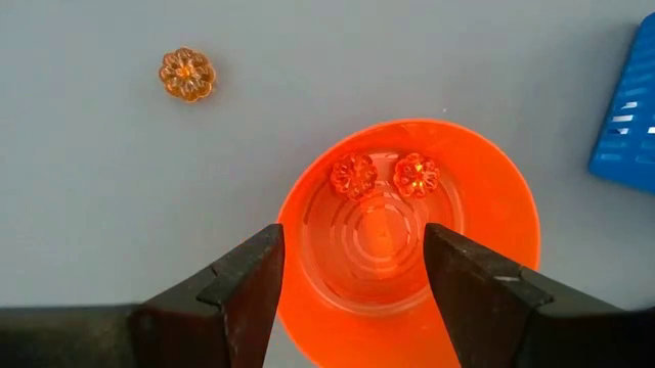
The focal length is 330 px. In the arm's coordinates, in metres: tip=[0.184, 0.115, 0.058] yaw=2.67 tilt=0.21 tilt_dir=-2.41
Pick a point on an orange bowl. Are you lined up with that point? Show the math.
Orange bowl: pixel (491, 204)
Where the gripper would land: (334, 199)
Offset right in the picture ~ 0.074 m
Offset up in the picture ~ 0.001 m
Picture right, in the arm's axes = (cos(yaw), sin(yaw)) = (cos(2.67), sin(2.67)) = (-0.891, 0.454)
Picture up, in the arm's axes = (-sin(yaw), cos(yaw)) = (-0.454, -0.891)
Move = offset right * picture right + offset up * picture up = 0.074 * (-0.891, 0.454) + 0.001 * (-0.454, -0.891) = (-0.066, 0.033) m
Target = tip + move = (0.184, 0.115) + (-0.066, 0.033) = (0.118, 0.148) m
Length of the move = sqrt((-0.066)**2 + 0.033**2) = 0.074 m
Lined up (within 0.02 m)? 0.074 >= 0.02, so no
